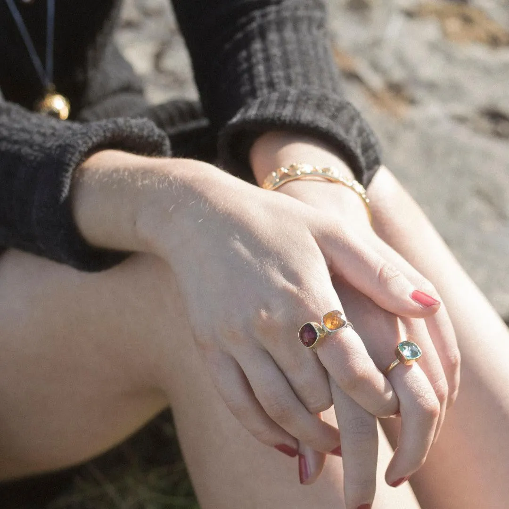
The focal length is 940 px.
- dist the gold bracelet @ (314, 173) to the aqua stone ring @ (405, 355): 5 inches
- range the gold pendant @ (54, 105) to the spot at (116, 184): 7 inches
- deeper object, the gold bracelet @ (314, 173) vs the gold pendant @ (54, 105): The gold pendant
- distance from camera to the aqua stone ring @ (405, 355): 17 inches
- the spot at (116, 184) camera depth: 19 inches
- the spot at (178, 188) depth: 19 inches
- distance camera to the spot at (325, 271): 18 inches
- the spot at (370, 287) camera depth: 18 inches
